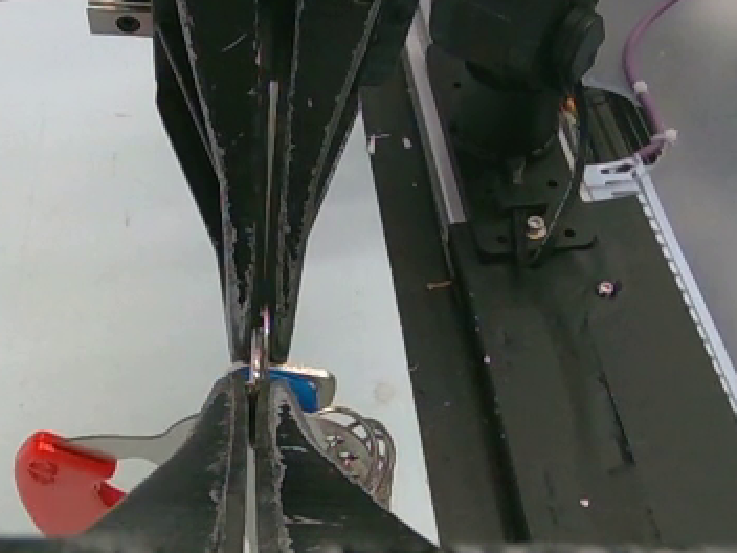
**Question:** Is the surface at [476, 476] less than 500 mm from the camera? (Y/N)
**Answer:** Y

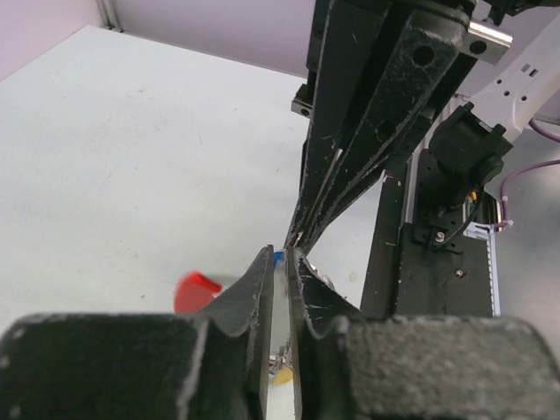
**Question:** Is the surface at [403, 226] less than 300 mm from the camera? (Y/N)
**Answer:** N

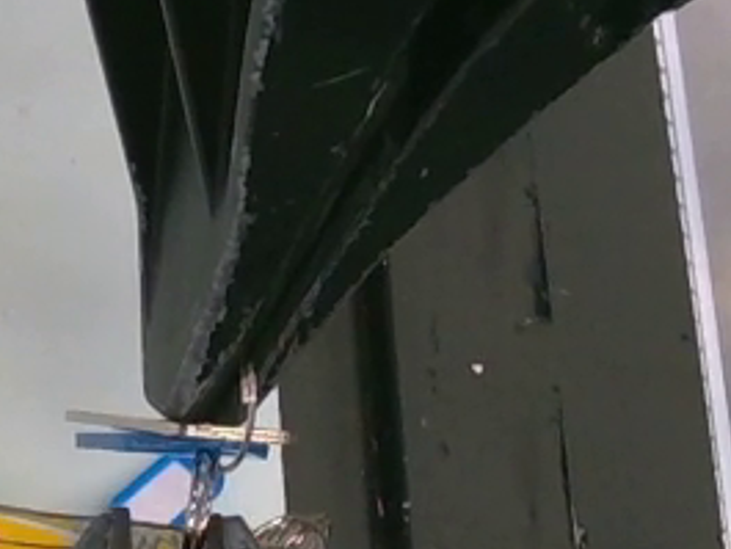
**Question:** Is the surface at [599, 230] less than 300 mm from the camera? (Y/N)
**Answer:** N

